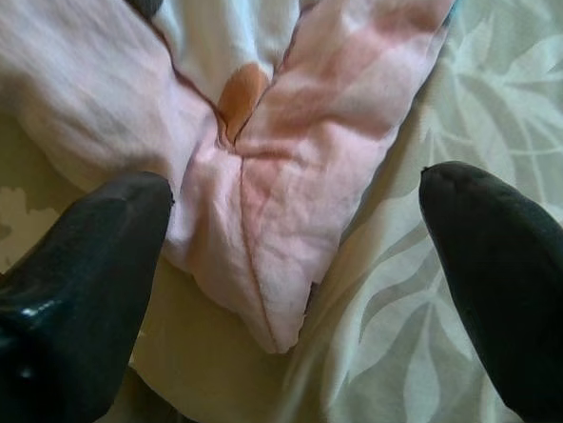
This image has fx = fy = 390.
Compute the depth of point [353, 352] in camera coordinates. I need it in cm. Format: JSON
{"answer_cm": 12.2}
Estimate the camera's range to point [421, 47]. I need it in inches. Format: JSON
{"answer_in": 4.6}
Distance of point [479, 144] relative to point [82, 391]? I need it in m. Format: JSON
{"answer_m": 0.135}
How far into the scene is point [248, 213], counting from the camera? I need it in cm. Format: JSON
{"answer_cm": 10.8}
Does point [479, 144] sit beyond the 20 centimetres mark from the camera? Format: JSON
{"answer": false}
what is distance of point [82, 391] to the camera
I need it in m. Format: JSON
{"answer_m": 0.061}
